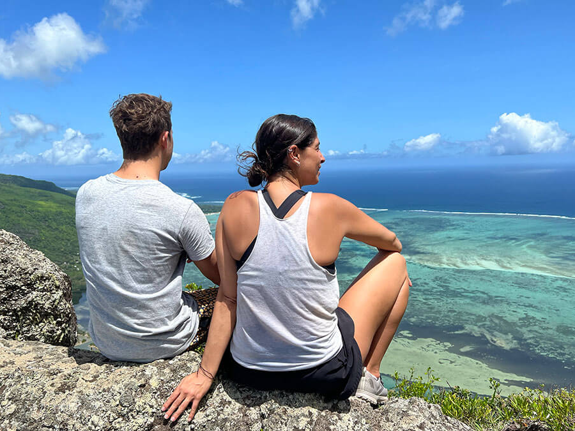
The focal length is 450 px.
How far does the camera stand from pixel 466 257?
4504 cm

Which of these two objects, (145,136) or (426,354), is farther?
(426,354)

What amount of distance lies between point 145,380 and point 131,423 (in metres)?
0.29

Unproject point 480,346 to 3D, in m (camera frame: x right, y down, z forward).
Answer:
(11.48, 7.78, 26.27)

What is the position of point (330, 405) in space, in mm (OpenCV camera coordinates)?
(315, 1388, 3253)

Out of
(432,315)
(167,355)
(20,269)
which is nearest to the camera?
(167,355)

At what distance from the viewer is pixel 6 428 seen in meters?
3.25

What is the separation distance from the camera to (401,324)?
3080cm

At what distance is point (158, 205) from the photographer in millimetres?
3132

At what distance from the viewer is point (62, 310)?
17.5 feet

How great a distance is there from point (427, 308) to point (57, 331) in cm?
3091

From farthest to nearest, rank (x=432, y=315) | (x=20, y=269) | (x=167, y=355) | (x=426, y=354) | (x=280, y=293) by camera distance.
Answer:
(x=432, y=315), (x=426, y=354), (x=20, y=269), (x=167, y=355), (x=280, y=293)

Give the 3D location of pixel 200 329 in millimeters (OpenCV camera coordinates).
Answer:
(-713, 938, 3706)

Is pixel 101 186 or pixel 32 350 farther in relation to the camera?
pixel 32 350

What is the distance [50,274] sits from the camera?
5.24m

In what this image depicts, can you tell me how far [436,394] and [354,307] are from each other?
2018 mm

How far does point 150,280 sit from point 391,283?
191 cm

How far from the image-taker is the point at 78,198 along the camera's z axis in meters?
3.39

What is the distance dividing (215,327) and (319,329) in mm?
745

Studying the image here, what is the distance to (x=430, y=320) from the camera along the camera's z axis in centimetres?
3035

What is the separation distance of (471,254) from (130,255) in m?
47.7

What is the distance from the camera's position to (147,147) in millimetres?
3304
